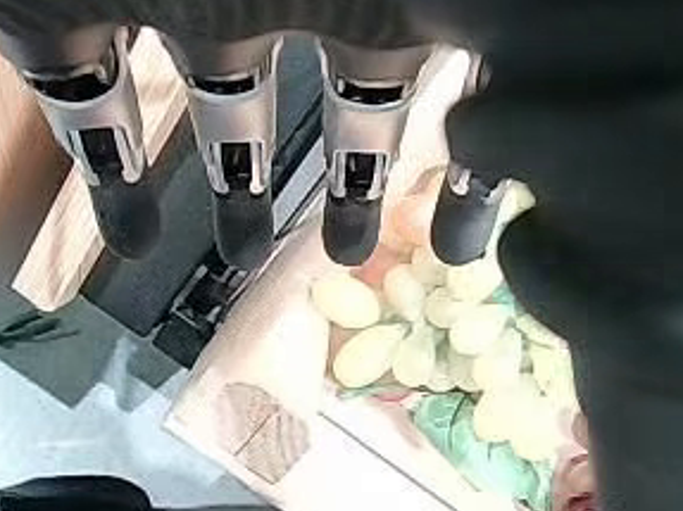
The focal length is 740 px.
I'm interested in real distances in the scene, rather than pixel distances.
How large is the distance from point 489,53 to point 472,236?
0.105 meters

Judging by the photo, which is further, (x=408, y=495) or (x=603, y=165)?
(x=408, y=495)

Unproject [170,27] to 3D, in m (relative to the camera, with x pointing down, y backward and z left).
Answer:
(-0.024, -0.088, 0.019)

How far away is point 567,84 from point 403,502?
0.222 m

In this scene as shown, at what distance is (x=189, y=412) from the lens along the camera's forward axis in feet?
0.667

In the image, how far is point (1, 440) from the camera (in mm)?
586

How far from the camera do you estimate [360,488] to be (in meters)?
0.241

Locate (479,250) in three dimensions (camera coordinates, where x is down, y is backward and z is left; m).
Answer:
(0.000, -0.164, -0.029)

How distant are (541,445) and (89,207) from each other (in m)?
0.183

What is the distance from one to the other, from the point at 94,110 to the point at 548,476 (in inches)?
9.06

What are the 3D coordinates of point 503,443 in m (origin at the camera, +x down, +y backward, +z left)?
(0.071, -0.277, -0.062)

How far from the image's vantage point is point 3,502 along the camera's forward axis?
0.533 meters

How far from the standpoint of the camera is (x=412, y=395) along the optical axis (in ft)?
0.897

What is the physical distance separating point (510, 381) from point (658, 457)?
0.218 m

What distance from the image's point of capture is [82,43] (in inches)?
4.09

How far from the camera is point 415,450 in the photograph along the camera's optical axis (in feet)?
0.908

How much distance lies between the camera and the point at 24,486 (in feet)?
1.860

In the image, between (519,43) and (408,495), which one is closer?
(519,43)

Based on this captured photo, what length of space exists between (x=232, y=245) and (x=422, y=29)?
102 mm

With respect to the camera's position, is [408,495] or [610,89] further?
[408,495]

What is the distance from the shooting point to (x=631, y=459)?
56 mm
